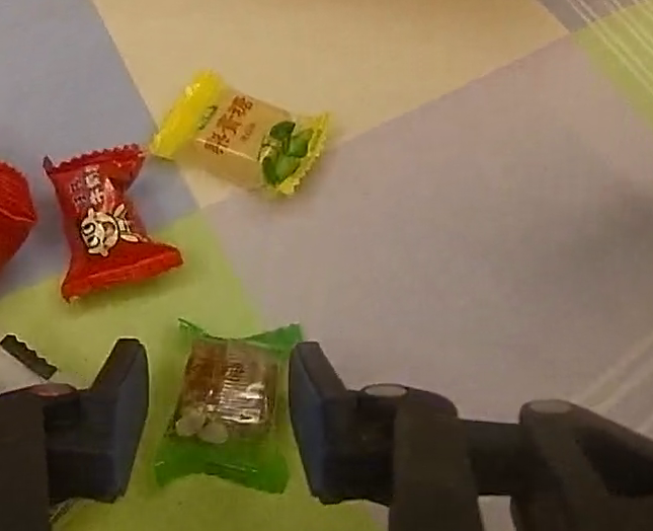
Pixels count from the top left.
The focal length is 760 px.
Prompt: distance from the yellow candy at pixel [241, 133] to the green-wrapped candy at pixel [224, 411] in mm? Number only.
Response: 87

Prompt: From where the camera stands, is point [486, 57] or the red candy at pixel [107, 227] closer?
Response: red candy at pixel [107, 227]

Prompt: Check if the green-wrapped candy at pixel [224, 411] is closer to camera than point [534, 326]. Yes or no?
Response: Yes.

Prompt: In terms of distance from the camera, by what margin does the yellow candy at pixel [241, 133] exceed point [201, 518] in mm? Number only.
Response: 37

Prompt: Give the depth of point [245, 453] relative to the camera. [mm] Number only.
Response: 146

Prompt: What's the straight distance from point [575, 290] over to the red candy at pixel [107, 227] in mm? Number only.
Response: 127

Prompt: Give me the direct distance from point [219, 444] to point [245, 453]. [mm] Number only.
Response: 5

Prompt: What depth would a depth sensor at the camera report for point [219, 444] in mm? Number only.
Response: 145

